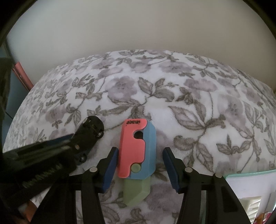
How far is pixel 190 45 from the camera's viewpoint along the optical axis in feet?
0.817

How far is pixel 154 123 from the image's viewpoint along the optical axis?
0.474ft

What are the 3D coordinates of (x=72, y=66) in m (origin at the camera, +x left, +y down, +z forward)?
(0.281, -0.230, 0.336)

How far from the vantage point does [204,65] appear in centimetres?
21.1

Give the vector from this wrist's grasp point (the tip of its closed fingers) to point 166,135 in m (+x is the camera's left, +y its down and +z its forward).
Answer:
(-0.033, -0.018, 0.004)

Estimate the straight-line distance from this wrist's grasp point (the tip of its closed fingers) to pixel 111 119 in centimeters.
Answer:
6.6

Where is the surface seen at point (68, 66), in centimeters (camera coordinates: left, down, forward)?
(32.0, -24.7, 35.2)

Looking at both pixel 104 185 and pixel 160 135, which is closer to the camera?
pixel 104 185

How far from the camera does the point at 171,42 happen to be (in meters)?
0.264

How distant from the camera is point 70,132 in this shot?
159mm

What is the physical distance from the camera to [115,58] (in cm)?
28.1

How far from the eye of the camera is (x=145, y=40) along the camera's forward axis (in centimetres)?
28.3

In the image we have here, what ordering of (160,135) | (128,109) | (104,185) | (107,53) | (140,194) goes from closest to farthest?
(104,185) → (140,194) → (160,135) → (128,109) → (107,53)

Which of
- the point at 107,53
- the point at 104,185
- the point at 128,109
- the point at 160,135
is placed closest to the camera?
the point at 104,185

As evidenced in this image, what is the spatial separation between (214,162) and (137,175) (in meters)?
0.098

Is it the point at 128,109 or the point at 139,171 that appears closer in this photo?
the point at 139,171

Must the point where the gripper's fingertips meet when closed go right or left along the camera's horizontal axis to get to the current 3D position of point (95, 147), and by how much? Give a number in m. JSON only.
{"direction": "left", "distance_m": 0.065}

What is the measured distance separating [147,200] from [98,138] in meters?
0.103

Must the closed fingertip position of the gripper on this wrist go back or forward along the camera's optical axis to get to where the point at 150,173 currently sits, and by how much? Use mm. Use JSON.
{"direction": "back", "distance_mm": 30}

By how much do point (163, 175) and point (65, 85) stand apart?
35.0cm

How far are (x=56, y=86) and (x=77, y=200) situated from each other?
36.3 centimetres

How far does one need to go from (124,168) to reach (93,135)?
0.061 m

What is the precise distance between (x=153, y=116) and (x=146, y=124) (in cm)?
3.1

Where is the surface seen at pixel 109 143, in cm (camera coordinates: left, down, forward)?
(4.1, 3.0, 14.0)

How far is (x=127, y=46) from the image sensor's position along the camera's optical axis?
317 mm

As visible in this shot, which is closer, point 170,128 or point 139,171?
point 139,171

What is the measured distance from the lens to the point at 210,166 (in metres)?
0.103
